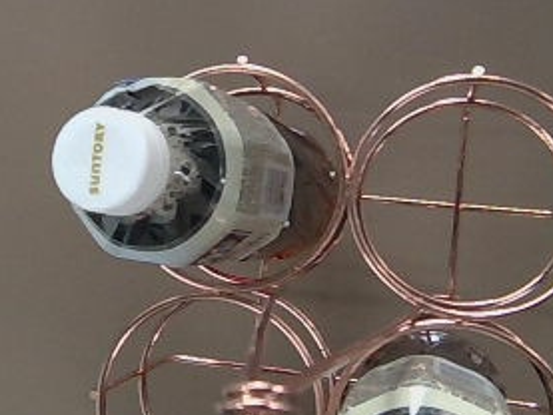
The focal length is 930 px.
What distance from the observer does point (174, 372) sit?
514mm

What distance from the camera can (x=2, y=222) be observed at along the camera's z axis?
520mm

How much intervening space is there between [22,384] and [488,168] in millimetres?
281

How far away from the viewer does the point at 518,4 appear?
51.0 cm

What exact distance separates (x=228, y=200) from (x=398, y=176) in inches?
7.78

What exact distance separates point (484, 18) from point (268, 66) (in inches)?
4.61

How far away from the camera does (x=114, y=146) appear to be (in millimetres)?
300

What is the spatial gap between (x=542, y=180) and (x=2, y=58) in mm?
305

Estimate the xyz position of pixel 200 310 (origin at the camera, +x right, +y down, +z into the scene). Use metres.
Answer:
(-0.042, 0.057, 0.514)

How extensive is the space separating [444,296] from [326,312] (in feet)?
0.20

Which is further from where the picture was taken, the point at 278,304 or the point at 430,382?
the point at 278,304

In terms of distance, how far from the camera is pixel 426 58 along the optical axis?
512 millimetres

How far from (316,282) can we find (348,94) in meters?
0.10

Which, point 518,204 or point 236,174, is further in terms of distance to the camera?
point 518,204

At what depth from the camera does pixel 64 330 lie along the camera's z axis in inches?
20.36

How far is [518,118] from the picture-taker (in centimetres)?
50.6

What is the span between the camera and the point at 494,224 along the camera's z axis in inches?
20.01

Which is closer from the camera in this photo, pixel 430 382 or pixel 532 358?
pixel 430 382

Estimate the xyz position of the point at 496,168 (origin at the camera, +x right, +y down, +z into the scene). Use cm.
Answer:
(11.5, -2.1, 50.9)

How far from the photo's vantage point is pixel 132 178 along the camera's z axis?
300 mm

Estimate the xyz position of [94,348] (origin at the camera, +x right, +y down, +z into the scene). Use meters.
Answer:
(-0.101, 0.079, 0.516)
